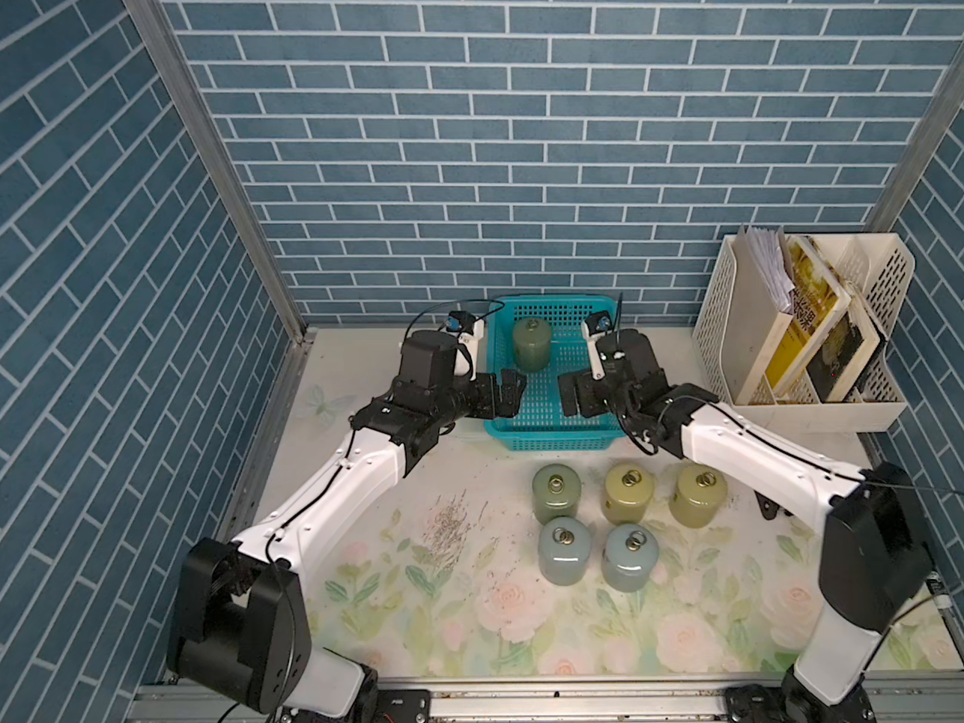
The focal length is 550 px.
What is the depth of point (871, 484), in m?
0.515
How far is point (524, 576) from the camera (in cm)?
88.4
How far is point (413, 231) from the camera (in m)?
1.088
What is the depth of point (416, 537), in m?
0.925
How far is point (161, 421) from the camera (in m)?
0.824
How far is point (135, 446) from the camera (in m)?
0.771
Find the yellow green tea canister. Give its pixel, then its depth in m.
(556, 488), 0.879 m
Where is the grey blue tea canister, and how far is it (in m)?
(565, 542), 0.822 m
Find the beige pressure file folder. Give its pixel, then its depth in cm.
(757, 322), 84.4 cm
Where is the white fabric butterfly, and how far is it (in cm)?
(314, 395), 112.1 cm
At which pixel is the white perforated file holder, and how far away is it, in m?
(792, 330), 1.018 m
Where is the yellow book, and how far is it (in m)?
(819, 297), 0.945 m
